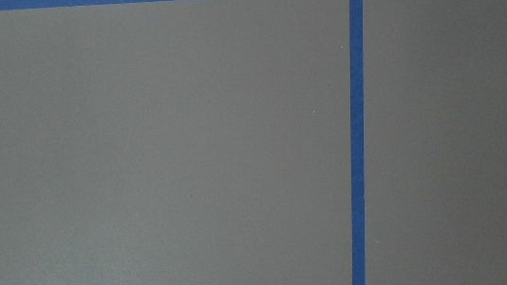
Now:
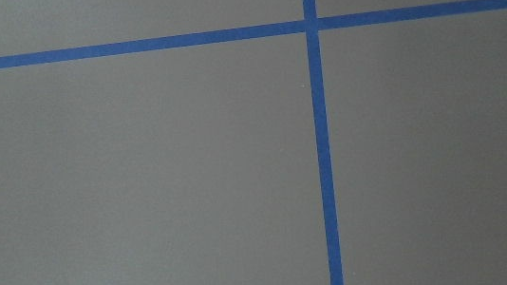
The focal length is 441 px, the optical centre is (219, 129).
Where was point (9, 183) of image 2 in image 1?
[30, 128]
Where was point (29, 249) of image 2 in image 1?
[47, 196]
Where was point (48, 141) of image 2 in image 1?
[71, 87]
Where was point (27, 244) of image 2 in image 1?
[44, 191]
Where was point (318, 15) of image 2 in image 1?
out of view
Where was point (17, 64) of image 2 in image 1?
[43, 5]
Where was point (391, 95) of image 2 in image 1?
[434, 64]
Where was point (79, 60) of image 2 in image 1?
[107, 5]
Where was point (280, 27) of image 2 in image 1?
out of view
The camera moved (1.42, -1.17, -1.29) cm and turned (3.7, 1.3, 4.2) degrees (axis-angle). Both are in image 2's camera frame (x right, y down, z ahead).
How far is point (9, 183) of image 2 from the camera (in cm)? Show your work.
Match in image 1: (30, 128)
Lens distortion: small
Without the rotation = (30, 128) rotated by (-3.7, -1.3, -4.2) degrees = (19, 171)
Disparity in y = 171 − 183 = -12 px
Pixels from centre = 171 − 129 = 42 px
Depth = (focal length × move down − pixels from centre × move ahead) / disparity = (441 × (-1.17) − 42 × (-1.29)) / (-12) = (-515.97 − (-54.18)) / (-12) = -461.79 / (-12) = 38.5 cm
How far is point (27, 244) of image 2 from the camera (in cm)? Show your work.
Match in image 1: (44, 191)
Lens distortion: small
Without the rotation = (44, 191) rotated by (-3.7, -1.3, -4.2) degrees = (36, 234)
Disparity in y = 234 − 244 = -10 px
Pixels from centre = 234 − 129 = 105 px
Depth = (focal length × move down − pixels from centre × move ahead) / disparity = (441 × (-1.17) − 105 × (-1.29)) / (-10) = (-515.97 − (-135.45)) / (-10) = -380.52 / (-10) = 38.1 cm
